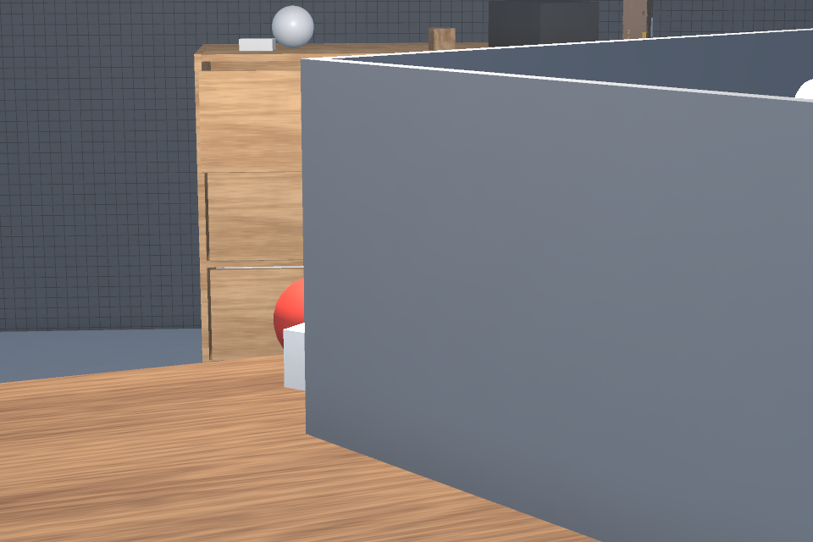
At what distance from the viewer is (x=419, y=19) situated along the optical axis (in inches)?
160.87

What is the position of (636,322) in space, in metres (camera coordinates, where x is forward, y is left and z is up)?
(0.759, -0.106, -0.024)

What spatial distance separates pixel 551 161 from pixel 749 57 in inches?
17.09

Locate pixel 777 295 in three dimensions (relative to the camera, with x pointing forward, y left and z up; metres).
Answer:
(0.696, -0.157, -0.011)

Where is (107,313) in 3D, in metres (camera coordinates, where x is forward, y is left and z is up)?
(4.181, 0.761, -0.109)

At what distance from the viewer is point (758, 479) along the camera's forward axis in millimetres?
717

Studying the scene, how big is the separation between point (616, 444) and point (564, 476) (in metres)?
0.04

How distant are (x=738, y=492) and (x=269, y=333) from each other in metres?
1.87

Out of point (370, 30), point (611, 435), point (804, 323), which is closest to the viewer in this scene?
point (804, 323)

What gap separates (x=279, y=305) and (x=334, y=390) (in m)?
0.19

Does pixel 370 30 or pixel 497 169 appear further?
pixel 370 30

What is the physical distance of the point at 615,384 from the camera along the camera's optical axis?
0.77 meters

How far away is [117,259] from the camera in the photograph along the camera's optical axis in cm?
415.5

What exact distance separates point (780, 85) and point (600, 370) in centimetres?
49.2

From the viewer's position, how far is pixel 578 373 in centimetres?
79.2

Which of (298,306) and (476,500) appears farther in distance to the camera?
(298,306)

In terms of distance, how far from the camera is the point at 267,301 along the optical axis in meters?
2.55

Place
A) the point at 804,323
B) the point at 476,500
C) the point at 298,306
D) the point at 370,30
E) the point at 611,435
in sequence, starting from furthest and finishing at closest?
1. the point at 370,30
2. the point at 298,306
3. the point at 476,500
4. the point at 611,435
5. the point at 804,323

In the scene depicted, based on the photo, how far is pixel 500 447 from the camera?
2.761 ft

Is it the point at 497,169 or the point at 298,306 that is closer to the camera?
the point at 497,169

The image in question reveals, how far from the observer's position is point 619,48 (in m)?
1.08

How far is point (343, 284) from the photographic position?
0.92 metres
